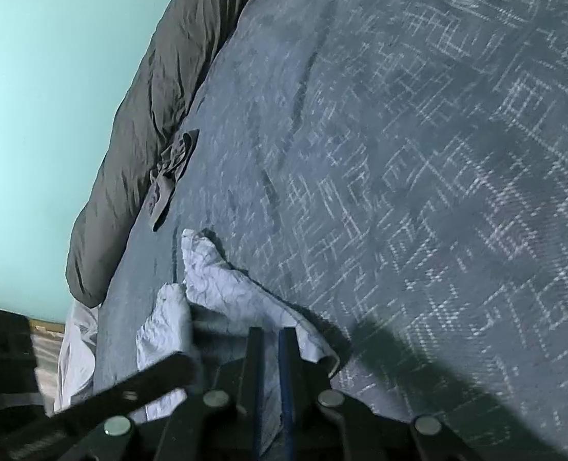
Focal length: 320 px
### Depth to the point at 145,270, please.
59.0 cm

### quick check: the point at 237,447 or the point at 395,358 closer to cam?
the point at 237,447

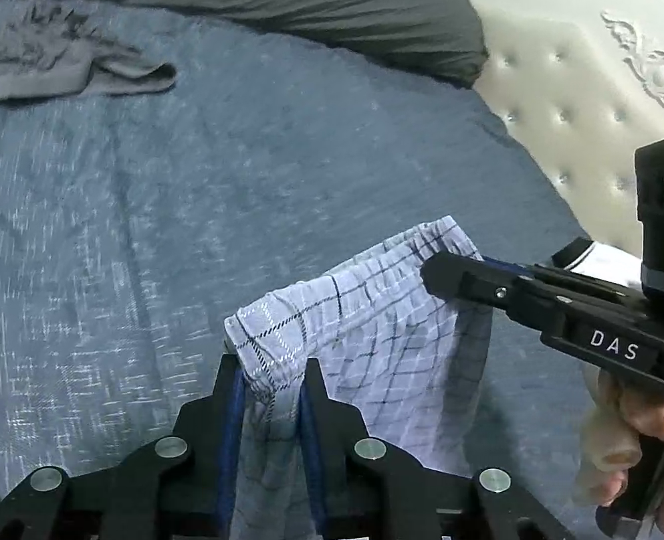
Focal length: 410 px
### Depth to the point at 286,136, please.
46.1 cm

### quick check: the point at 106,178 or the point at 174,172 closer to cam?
the point at 106,178

